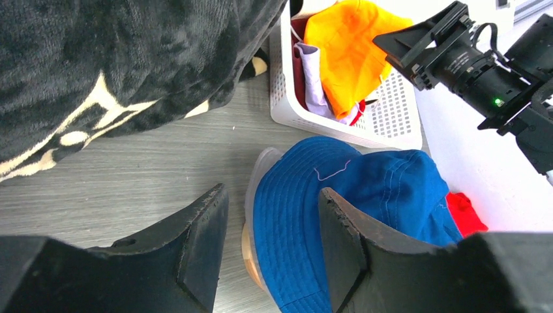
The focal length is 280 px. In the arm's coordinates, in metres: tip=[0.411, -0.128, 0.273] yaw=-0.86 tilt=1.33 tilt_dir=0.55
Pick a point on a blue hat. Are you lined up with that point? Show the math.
Blue hat: pixel (378, 190)
Going straight down, the gripper lands at: (157, 240)
Error right in the image: about 0.118 m
Error up in the image: about 0.027 m
Image right, in the arm's axes = (cos(yaw), sin(yaw)) = (cos(-0.86), sin(-0.86)) = (0.652, -0.758)
Image up, in the arm's axes = (-sin(yaw), cos(yaw)) = (0.758, 0.652)
Move = error right * image right + error up * image up = 0.118 * (0.652, -0.758) + 0.027 * (0.758, 0.652) = (0.097, -0.072) m
Target = tip + move = (0.411, -0.128) + (0.097, -0.072) = (0.508, -0.200) m
Distance to move = sqrt(0.097^2 + (-0.072)^2) = 0.121 m
Lined up (within 0.02 m)? 0.121 >= 0.02, so no
